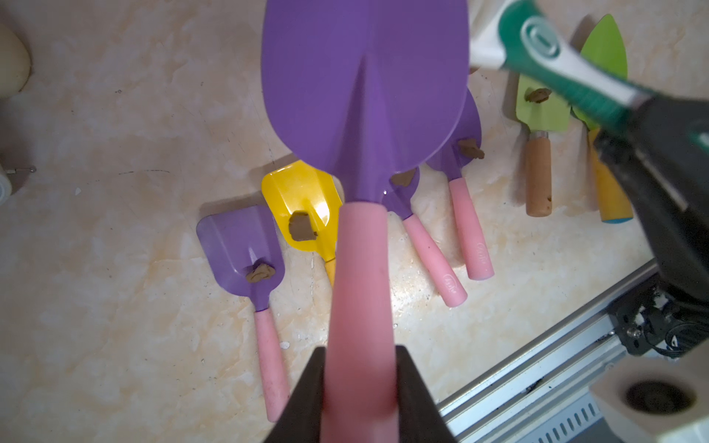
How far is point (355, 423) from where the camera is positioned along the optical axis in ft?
0.221

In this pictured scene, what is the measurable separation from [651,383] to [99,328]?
1.376ft

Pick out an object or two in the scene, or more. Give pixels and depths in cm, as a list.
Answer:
- purple hand trowel (364,88): 8.6 cm

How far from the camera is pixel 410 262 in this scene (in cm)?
28.7

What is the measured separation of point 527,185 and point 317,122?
0.905ft

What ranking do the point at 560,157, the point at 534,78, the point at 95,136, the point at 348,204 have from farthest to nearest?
the point at 560,157 > the point at 95,136 > the point at 534,78 > the point at 348,204

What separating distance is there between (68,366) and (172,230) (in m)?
0.166

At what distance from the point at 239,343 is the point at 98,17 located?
13.05 inches

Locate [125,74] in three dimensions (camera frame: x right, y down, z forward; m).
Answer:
(-0.227, -0.132, 0.242)

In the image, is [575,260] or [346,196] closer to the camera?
[346,196]

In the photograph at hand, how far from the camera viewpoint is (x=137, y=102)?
245 mm

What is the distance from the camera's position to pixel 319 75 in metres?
0.088

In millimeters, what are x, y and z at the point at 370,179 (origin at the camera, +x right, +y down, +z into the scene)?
(4, -12, 84)

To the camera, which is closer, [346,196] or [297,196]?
[346,196]

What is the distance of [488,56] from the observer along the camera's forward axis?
99 mm

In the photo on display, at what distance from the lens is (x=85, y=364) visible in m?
0.255

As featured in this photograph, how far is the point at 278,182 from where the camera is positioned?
0.248m

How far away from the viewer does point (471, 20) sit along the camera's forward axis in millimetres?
97
